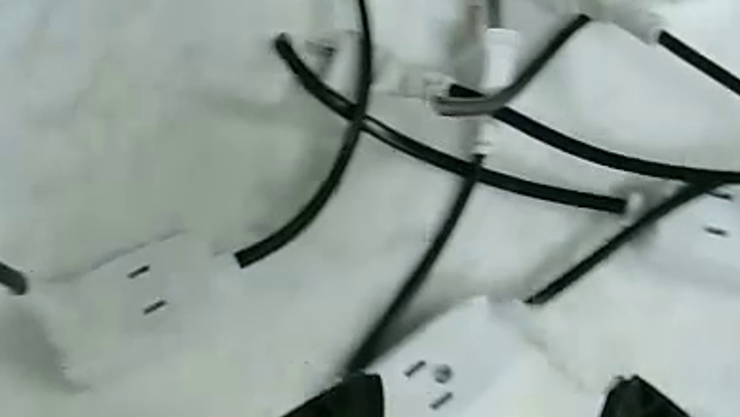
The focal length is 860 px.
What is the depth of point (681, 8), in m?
0.293
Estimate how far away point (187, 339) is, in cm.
26.0
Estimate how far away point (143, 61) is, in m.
0.282
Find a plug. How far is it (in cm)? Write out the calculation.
Position in the image: (115, 315)
Opposite edges: (49, 339), (235, 264)
Apparent size = √((235 − 49)² + (339 − 264)²) = 201 px
Actual size ≈ 5.9 cm
Distance = focal length × actual size ÷ apparent size = 860 × 5.9 ÷ 201 = 25.2 cm
